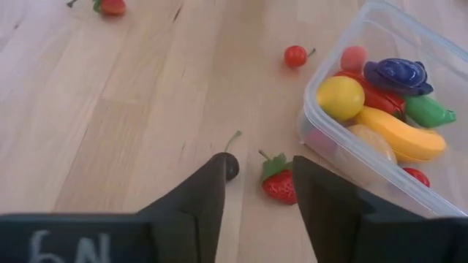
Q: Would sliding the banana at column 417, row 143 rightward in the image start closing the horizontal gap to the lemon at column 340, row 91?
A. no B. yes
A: A
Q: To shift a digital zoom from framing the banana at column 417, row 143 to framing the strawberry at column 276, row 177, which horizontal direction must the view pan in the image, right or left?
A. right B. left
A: B
